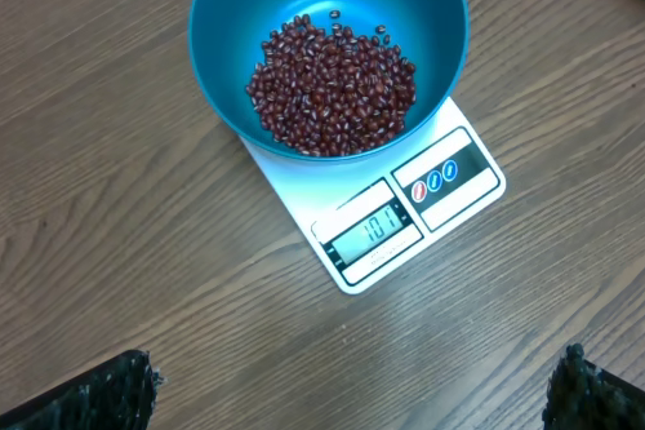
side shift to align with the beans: 2.0 cm left.
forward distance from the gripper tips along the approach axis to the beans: 23.8 cm.
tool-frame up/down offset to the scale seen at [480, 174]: 3.3 cm down.
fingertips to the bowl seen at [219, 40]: 9.2 cm left, 6.2 cm up, 23.0 cm forward.
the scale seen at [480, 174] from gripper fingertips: 25.5 cm.
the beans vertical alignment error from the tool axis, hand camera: 3.4 cm up.
